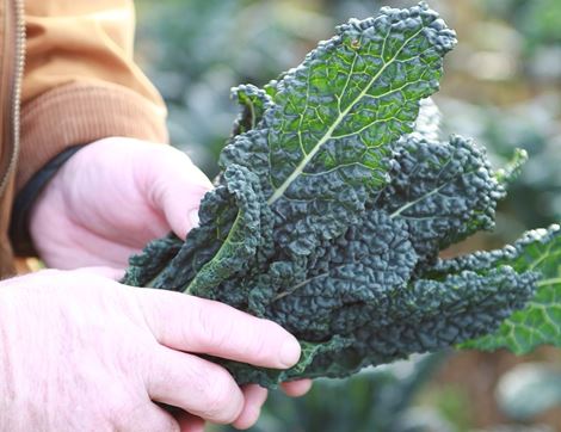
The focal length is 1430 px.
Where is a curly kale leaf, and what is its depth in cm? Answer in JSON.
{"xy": [408, 324], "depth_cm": 82.9}
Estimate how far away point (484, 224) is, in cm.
81.8
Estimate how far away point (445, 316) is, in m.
0.826
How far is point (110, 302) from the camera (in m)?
0.760
